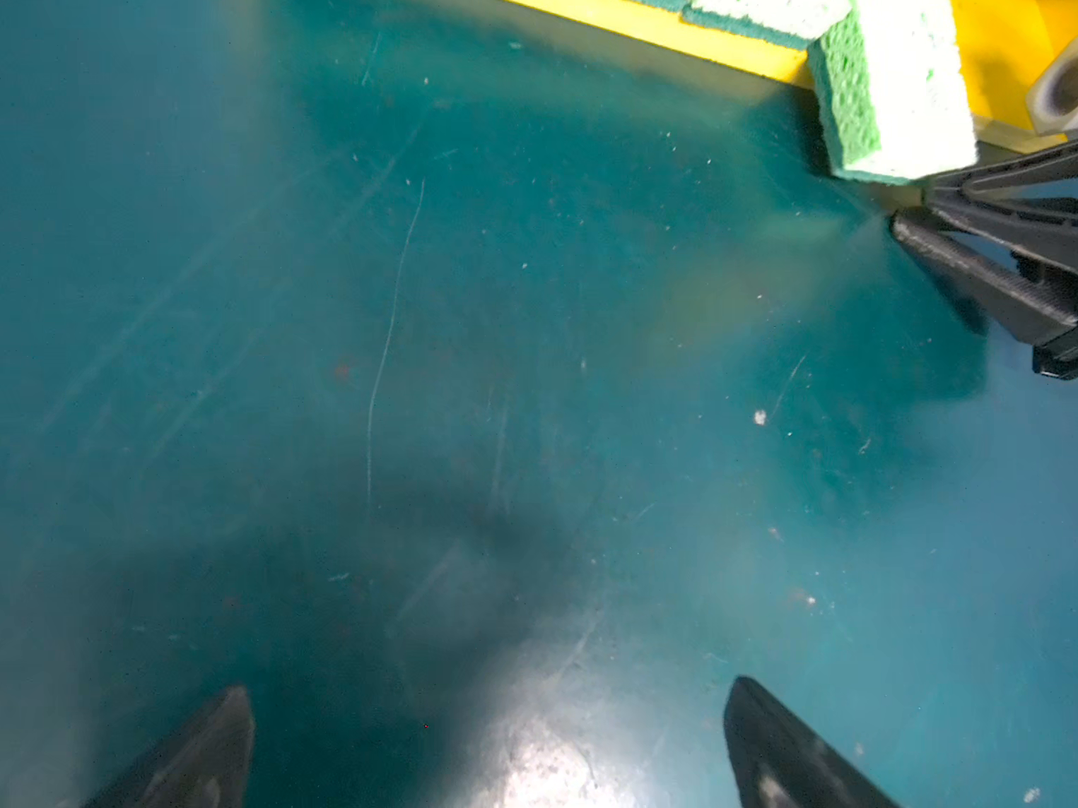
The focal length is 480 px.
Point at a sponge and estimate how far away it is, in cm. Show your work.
Position in the image: (885, 61)
Opposite edges: (814, 82), (958, 55)
Apparent span = √((958 − 814)² + (82 − 55)²) = 147 px
Physical span ≈ 5.8 cm
Depth = focal length × physical span ÷ apparent span = 480 × 5.8 ÷ 147 = 18.9 cm
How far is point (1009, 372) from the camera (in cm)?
24.1
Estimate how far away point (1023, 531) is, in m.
0.22
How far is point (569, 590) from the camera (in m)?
0.13
